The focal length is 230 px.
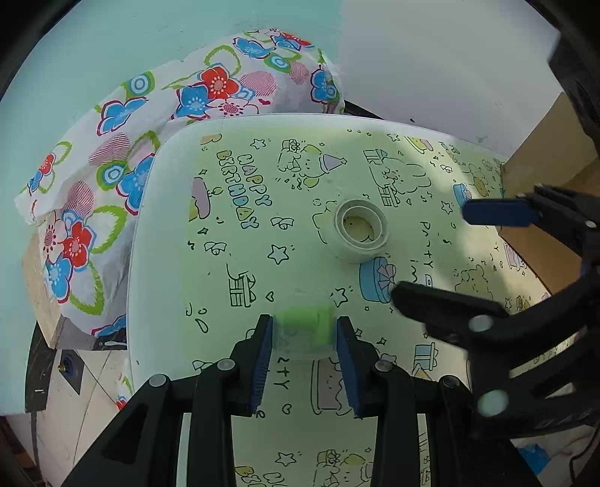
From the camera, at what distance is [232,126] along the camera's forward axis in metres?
0.187

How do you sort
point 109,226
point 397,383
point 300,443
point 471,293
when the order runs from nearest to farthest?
point 397,383 → point 300,443 → point 471,293 → point 109,226

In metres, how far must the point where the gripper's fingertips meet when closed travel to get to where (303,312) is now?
0.009

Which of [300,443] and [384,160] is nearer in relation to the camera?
[300,443]

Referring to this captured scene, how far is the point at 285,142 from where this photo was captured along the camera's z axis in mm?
186

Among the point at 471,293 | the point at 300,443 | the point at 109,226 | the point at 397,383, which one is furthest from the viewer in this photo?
the point at 109,226

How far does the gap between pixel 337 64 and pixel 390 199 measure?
0.324m

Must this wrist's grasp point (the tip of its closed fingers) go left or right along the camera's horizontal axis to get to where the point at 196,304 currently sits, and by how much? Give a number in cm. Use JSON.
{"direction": "left", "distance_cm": 6.7}

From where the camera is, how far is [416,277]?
0.158 meters

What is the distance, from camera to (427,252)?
0.548 ft

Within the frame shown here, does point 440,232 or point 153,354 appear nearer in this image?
point 153,354

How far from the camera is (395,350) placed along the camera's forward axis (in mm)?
140

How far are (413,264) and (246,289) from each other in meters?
0.124

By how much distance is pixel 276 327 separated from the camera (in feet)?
0.396

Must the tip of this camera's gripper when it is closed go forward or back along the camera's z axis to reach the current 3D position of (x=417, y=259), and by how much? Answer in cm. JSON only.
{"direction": "forward", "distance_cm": 3.4}

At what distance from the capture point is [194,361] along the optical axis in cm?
12.7

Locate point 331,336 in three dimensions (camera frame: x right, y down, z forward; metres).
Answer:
(0.018, 0.045, 0.120)

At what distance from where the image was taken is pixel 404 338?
143mm

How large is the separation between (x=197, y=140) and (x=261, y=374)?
196 mm

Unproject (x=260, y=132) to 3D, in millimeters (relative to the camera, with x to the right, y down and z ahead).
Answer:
(-35, -112, 187)

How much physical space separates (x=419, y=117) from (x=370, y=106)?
0.318 feet

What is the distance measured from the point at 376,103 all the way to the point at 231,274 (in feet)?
1.340

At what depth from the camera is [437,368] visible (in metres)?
0.135

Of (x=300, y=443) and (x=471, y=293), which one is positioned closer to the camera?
(x=300, y=443)

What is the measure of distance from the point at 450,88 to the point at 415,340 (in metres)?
0.376

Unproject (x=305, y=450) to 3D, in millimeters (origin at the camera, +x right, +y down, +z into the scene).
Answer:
(4, 133, 114)

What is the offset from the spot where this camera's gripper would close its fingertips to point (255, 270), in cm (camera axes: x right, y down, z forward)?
(-2.8, -2.5, 1.9)
